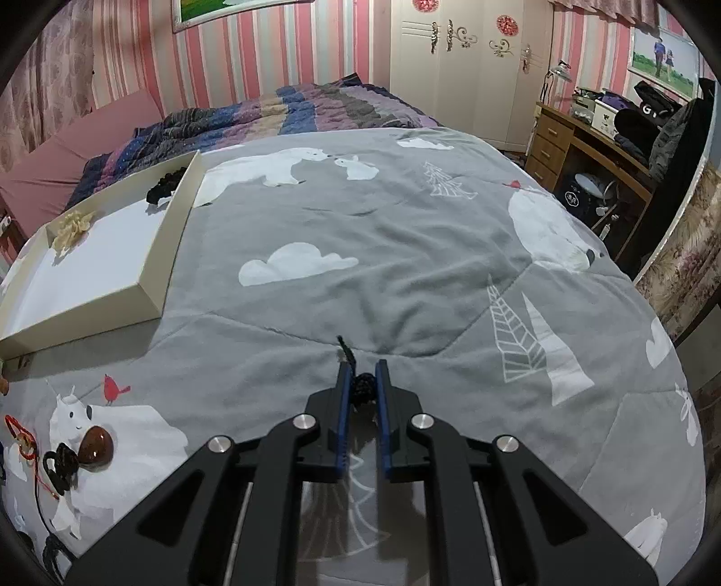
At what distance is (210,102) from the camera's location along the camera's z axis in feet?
6.40

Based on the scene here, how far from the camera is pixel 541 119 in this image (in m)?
1.49

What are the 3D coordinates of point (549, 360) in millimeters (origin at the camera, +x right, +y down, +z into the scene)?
(116, 39, 139)

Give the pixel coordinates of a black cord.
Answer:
(361, 383)

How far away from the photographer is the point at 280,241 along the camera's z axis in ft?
0.66

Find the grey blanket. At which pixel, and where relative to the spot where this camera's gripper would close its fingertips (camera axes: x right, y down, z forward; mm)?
[383, 271], offset (14, -53, 52)

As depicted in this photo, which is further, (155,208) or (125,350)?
(155,208)

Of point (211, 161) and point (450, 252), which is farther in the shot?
point (211, 161)

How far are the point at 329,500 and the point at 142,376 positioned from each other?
0.13m

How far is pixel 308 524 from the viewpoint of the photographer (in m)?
0.09

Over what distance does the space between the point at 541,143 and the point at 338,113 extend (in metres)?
1.61

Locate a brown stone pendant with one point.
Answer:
(96,444)

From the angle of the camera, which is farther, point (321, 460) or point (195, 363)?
point (195, 363)

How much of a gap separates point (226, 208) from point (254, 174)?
67 mm

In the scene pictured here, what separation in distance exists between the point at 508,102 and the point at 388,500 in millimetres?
2941

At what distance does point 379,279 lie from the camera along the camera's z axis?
177 mm

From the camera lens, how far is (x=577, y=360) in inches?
5.35

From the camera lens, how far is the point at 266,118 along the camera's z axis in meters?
1.22

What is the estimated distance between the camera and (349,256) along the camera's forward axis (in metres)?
0.19

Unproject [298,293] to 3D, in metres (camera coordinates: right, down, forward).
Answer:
(-0.039, -0.002, 0.170)
